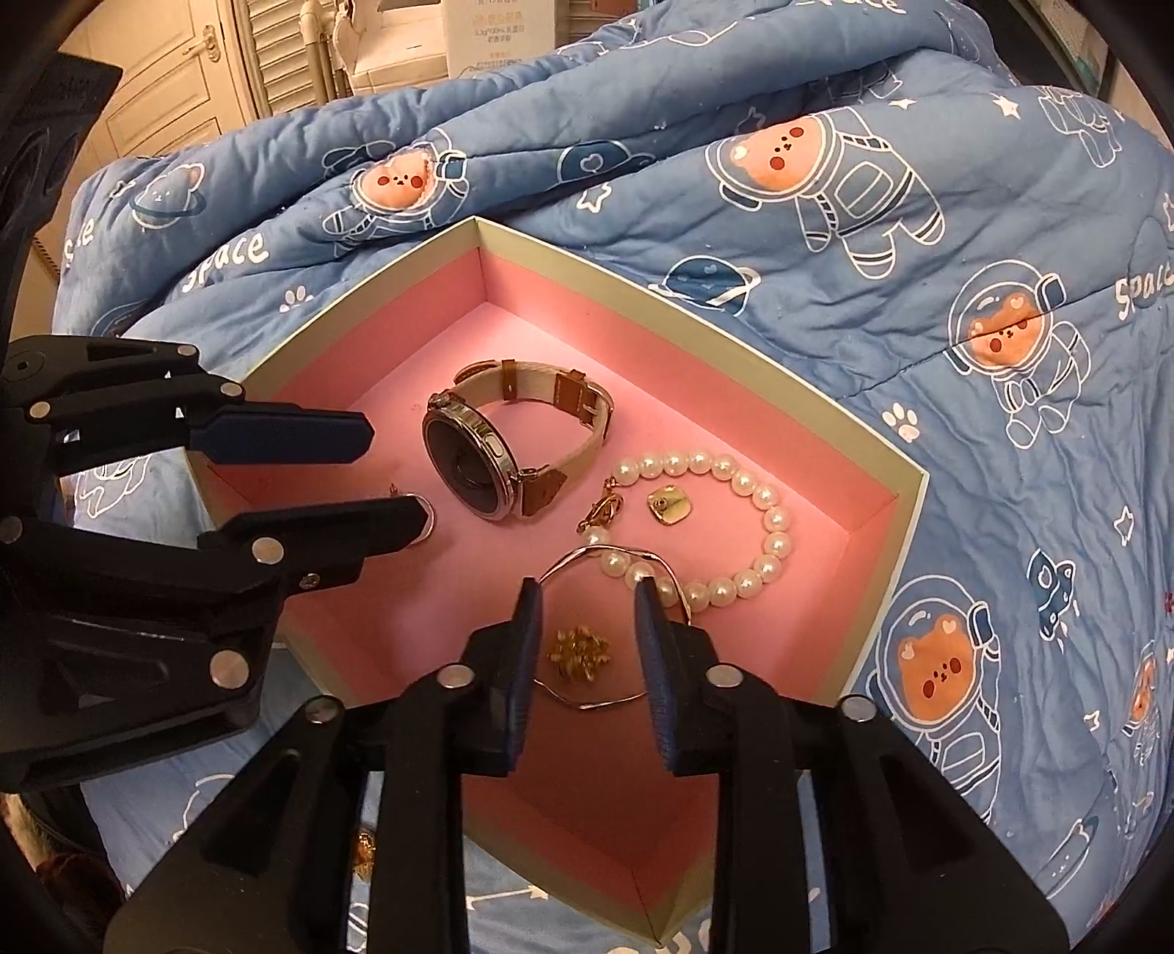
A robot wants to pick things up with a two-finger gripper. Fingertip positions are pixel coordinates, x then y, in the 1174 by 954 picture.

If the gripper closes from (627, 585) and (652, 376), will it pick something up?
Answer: No

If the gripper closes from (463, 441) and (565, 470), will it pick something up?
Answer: No

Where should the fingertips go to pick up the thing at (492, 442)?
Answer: [[416, 406], [633, 478]]

